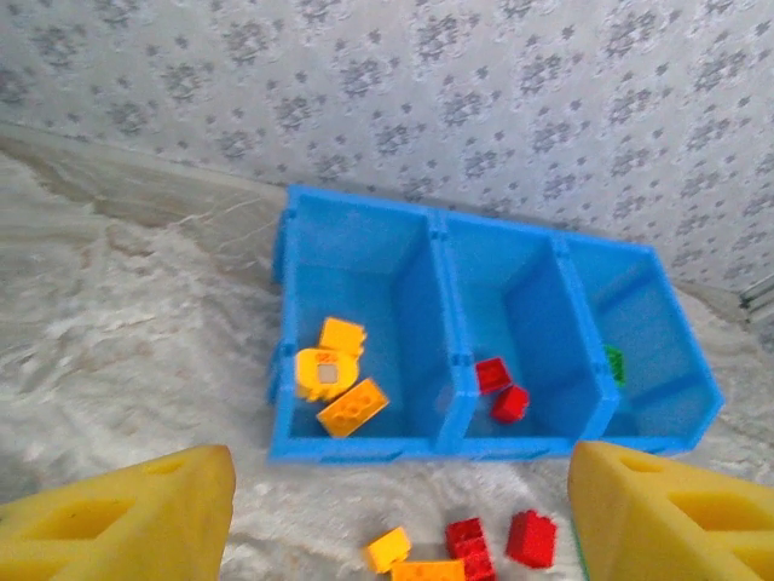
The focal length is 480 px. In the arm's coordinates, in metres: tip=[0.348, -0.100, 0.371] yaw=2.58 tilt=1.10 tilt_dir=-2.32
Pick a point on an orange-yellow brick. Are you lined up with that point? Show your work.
Orange-yellow brick: pixel (342, 335)
Where the gripper would land if lowered straight down: below the picture
Offset right in the picture: about 0.056 m
Offset up in the picture: about 0.212 m
Picture right, in the arm's axes = (cos(yaw), sin(yaw)) = (cos(2.58), sin(2.58)) = (-0.846, 0.533)
Picture up, in the arm's axes = (-sin(yaw), cos(yaw)) = (-0.533, -0.846)
Move = offset right * picture right + offset up * picture up = 0.056 * (-0.846, 0.533) + 0.212 * (-0.533, -0.846) = (-0.160, -0.150) m
New position = tip + move = (0.348, -0.100) + (-0.160, -0.150) = (0.188, -0.250) m
Distance to move = sqrt((-0.160)^2 + (-0.150)^2) = 0.219 m
Lined up (within 0.02 m)? 0.219 >= 0.02, so no
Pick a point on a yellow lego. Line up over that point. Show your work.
Yellow lego: pixel (364, 400)
Where the gripper would land if lowered straight down: below the picture
Offset right in the picture: about 0.085 m
Offset up in the picture: about 0.155 m
Picture right, in the arm's axes = (cos(yaw), sin(yaw)) = (cos(2.58), sin(2.58)) = (-0.846, 0.533)
Picture up, in the arm's axes = (-sin(yaw), cos(yaw)) = (-0.533, -0.846)
Move = offset right * picture right + offset up * picture up = 0.085 * (-0.846, 0.533) + 0.155 * (-0.533, -0.846) = (-0.155, -0.086) m
New position = tip + move = (0.348, -0.100) + (-0.155, -0.086) = (0.193, -0.186) m
Distance to move = sqrt((-0.155)^2 + (-0.086)^2) = 0.177 m
Lined up before the move (within 0.02 m)? 0.177 >= 0.02, so no
